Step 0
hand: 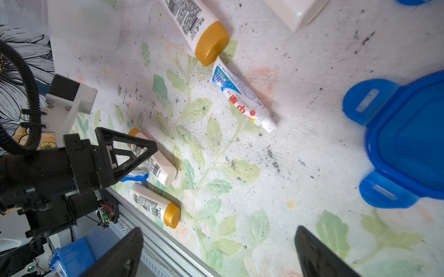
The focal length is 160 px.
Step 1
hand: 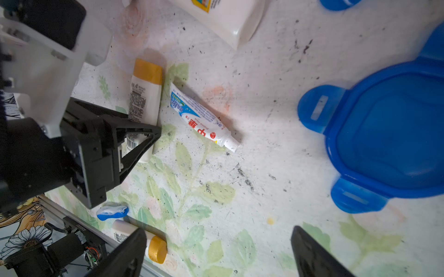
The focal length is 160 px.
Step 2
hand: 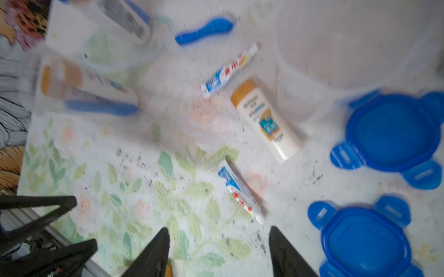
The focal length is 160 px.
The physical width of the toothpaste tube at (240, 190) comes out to 0.025 meters.
